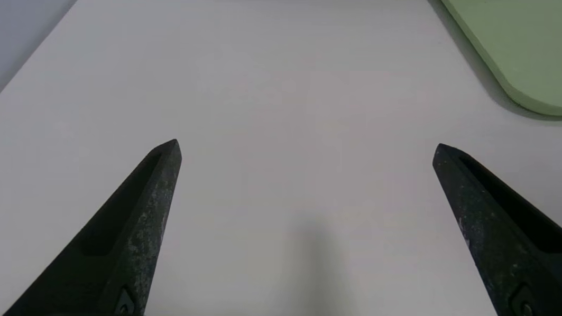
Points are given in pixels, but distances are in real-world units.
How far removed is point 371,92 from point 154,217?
227 millimetres

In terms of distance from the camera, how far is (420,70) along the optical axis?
0.975 ft

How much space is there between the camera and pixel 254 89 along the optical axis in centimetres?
28.9

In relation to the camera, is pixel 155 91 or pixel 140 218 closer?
pixel 140 218

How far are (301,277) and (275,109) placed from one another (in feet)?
0.447

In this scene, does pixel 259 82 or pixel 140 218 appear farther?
pixel 259 82

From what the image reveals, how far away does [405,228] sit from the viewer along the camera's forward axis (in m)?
0.197

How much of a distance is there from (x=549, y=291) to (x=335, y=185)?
0.497 ft

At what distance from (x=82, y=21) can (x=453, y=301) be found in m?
0.439

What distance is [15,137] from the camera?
26.2 cm

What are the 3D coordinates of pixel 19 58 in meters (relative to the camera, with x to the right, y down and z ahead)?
(-0.260, -0.099, 0.337)

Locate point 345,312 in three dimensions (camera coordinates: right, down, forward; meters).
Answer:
(0.032, 0.077, 0.168)

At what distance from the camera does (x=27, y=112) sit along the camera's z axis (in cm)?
28.1

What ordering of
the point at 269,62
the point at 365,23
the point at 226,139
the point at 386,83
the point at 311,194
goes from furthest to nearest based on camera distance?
the point at 365,23 > the point at 269,62 > the point at 386,83 > the point at 226,139 > the point at 311,194

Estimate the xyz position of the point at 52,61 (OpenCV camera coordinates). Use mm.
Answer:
(-223, -94, 330)

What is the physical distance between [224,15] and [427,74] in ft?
0.738

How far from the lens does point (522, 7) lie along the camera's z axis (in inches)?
14.22

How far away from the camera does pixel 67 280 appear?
68 millimetres

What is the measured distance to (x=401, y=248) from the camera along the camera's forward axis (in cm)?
18.9

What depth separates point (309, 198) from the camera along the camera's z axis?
0.213 m

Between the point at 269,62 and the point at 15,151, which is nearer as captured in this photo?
the point at 15,151

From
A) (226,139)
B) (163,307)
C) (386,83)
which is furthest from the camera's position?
(386,83)

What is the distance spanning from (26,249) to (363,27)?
336 millimetres
